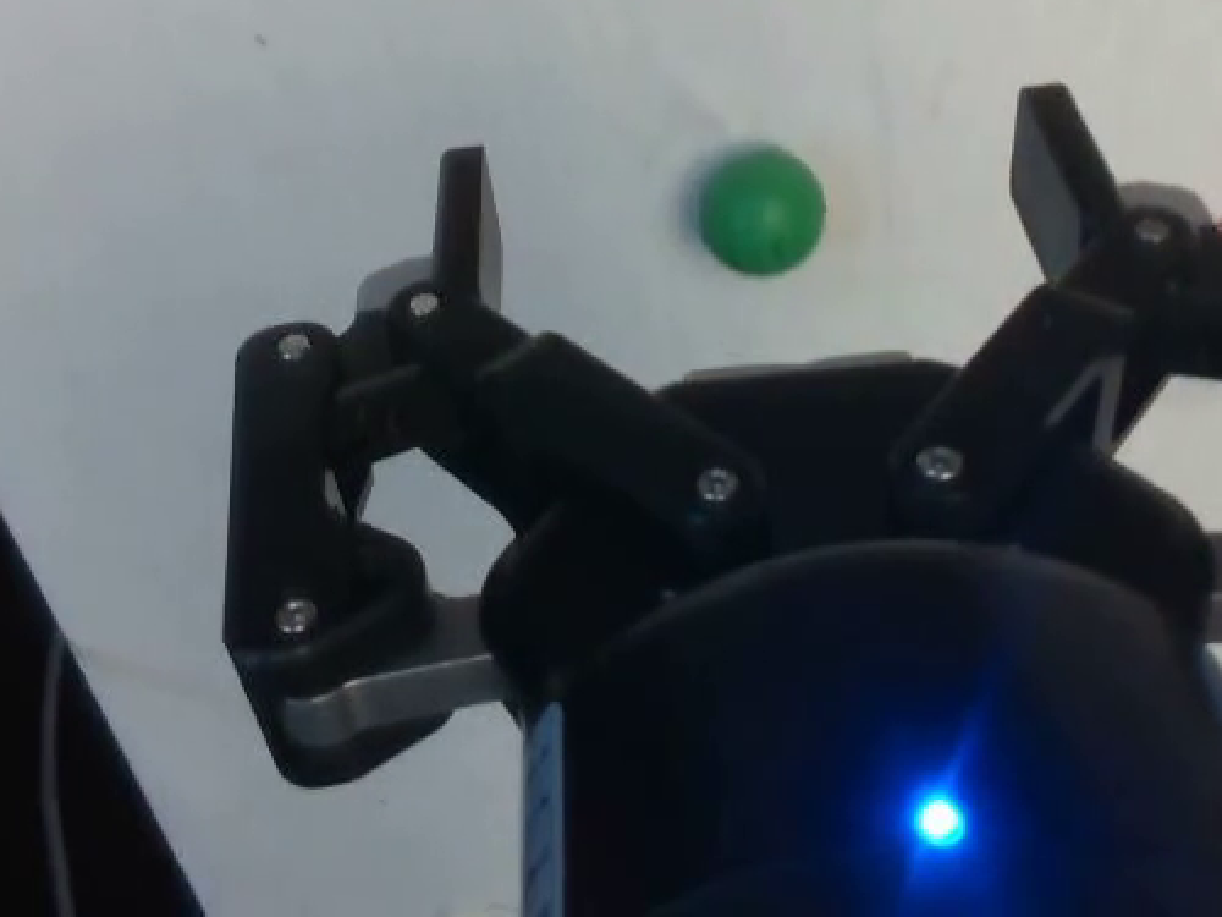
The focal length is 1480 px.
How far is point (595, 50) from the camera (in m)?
0.502
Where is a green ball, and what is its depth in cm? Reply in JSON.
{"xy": [763, 211], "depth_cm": 49.2}
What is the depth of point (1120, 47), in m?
0.488
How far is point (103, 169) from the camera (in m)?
0.546
